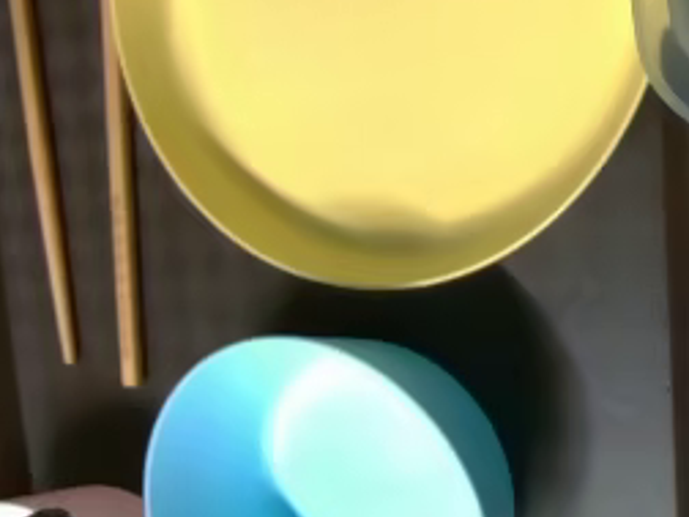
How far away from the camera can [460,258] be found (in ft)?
0.864

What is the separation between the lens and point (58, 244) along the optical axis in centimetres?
36.7

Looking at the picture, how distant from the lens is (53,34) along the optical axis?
35.5cm

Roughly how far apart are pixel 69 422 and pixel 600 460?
0.729 ft

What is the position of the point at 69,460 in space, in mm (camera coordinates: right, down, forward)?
(-109, 82, 386)

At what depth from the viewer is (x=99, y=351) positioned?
0.366 metres

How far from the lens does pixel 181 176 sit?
1.008 ft

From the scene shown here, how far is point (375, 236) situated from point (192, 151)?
0.071m

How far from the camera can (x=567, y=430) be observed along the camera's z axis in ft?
0.865

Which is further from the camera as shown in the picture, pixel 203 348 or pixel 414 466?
pixel 203 348

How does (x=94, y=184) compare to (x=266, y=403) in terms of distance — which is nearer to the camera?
(x=266, y=403)

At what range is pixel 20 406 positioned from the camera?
0.396 meters

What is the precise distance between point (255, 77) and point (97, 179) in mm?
84

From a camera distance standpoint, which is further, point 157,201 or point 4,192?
point 4,192

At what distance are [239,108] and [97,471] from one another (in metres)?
0.164

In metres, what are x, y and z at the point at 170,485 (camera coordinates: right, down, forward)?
(-0.054, 0.073, 0.300)

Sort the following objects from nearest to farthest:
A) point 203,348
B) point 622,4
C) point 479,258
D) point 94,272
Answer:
point 622,4
point 479,258
point 203,348
point 94,272

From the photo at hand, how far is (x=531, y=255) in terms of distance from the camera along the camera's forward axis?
0.262 metres

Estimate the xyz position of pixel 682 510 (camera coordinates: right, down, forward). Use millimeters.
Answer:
(99, 74, 247)

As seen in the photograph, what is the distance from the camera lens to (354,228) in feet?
0.960

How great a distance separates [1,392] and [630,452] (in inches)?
10.63

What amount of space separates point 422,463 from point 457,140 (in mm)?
105

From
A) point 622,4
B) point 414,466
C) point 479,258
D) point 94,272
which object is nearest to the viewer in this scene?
point 622,4
